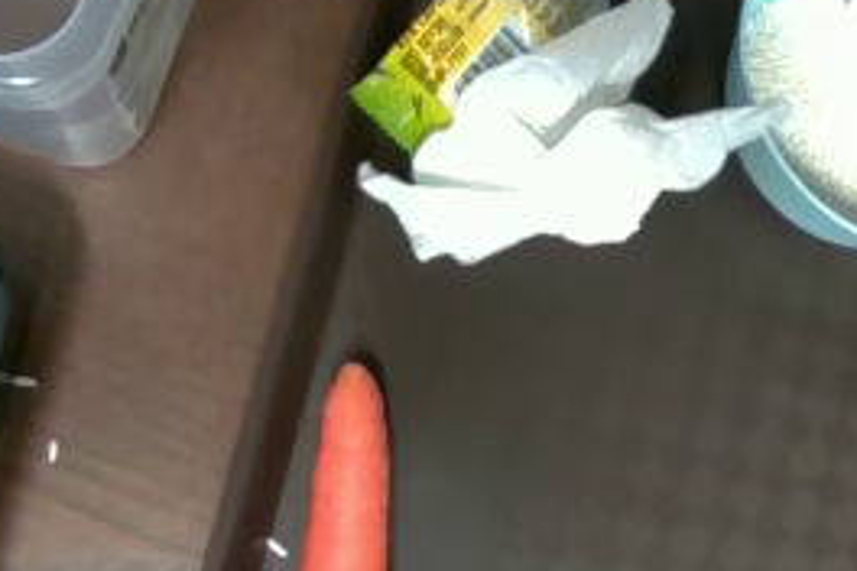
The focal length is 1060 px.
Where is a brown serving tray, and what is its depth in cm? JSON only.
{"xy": [699, 410], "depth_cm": 34.3}
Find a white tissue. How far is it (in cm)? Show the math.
Position in the image: (556, 157)
Opposite edges: (508, 64), (630, 236)
Span in pixels = √((630 − 508)² + (236 − 64)²) = 211 px
Physical span ≈ 6.3 cm
Distance = focal length × physical span ÷ span in pixels = 1060 × 6.3 ÷ 211 = 31.6 cm
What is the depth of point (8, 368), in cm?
30.1
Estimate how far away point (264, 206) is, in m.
0.321
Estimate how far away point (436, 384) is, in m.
0.325
